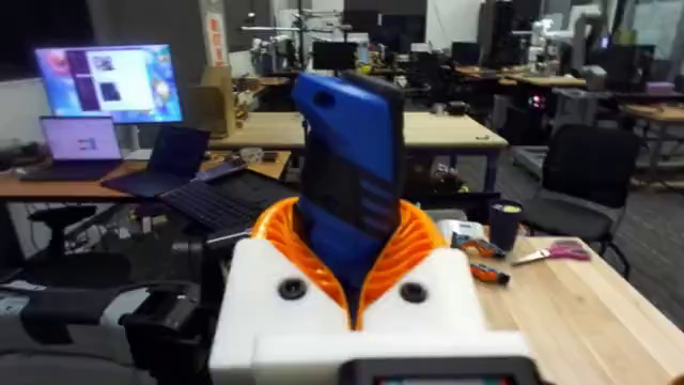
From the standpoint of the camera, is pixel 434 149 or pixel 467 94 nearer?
pixel 434 149

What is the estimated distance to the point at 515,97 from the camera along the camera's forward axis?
4579 millimetres

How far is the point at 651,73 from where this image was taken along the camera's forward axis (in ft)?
12.533

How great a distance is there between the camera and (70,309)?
0.390 metres

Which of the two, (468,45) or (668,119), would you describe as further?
(468,45)

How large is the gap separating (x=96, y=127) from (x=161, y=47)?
479 mm

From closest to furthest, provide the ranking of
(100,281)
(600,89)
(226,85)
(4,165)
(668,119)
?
(100,281) → (4,165) → (226,85) → (668,119) → (600,89)

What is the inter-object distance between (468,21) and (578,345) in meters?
5.180

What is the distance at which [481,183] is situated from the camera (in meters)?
3.432

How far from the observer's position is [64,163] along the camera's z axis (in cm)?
185.5

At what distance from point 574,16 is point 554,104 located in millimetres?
831

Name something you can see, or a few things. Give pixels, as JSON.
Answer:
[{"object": "screwdriver", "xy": [347, 175]}]

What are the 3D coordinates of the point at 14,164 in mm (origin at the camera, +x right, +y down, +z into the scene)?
(-1587, -109, 1864)

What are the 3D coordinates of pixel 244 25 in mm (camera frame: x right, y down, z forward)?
(-1273, -2009, 4850)

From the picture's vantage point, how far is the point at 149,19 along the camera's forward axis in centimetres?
267.2

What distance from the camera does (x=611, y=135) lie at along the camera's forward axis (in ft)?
6.653

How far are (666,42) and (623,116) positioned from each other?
3.428 ft

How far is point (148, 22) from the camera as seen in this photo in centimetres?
266.8
